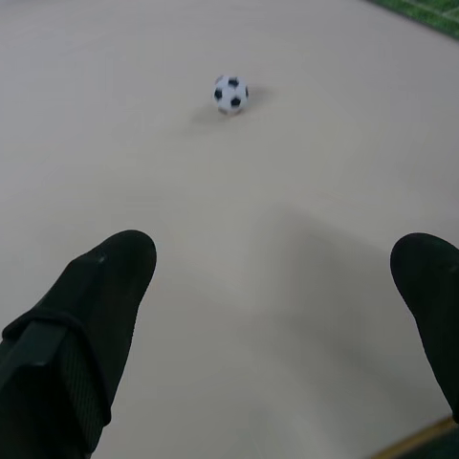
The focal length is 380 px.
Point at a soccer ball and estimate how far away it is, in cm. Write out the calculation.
Pixel: (229, 95)
Endpoints: (213, 95), (248, 95)
Size in pixels = 248 - 213 = 35 px
Real size ≈ 2.4 cm
Depth = focal length × real size / size in pixels = 380 × 2.4 / 35 = 26.1 cm
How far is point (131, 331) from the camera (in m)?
0.09
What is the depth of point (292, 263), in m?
0.15
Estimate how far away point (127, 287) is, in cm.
8.3
